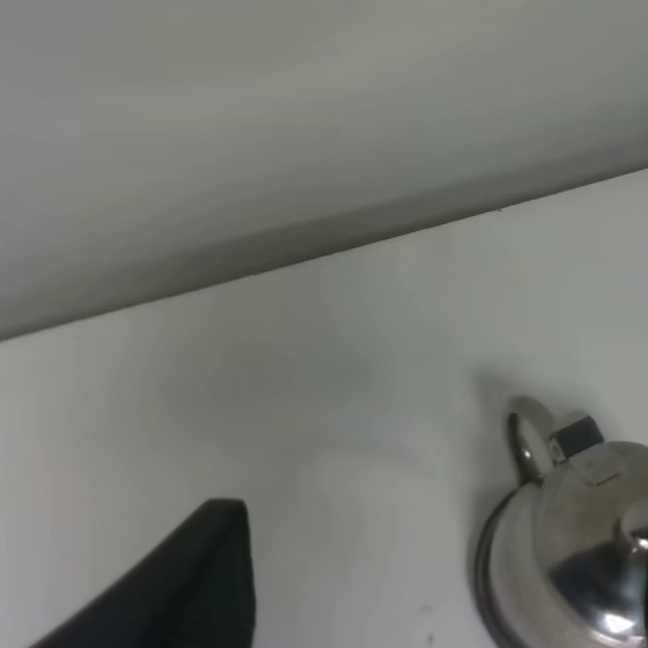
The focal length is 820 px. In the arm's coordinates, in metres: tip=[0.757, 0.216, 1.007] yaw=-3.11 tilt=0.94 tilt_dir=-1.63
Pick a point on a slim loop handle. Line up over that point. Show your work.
Slim loop handle: pixel (524, 443)
Where the gripper would land: below the image
Error right in the image ≈ 0.069 m
Error up in the image ≈ 0.113 m
Image right, in the arm's axes = (cos(yaw), sin(yaw)) = (cos(-3.11), sin(-3.11)) = (-1.000, -0.032)
Image up, in the arm's axes = (-sin(yaw), cos(yaw)) = (0.032, -1.000)
Move = error right * image right + error up * image up = 0.069 * (-1.000, -0.032) + 0.113 * (0.032, -1.000) = (-0.065, -0.115) m
New position = tip + move = (0.757, 0.216) + (-0.065, -0.115) = (0.692, 0.101) m
Length of the move = sqrt((-0.065)^2 + (-0.115)^2) = 0.132 m
Already lined up (within 0.02 m)? 0.132 >= 0.02, so no
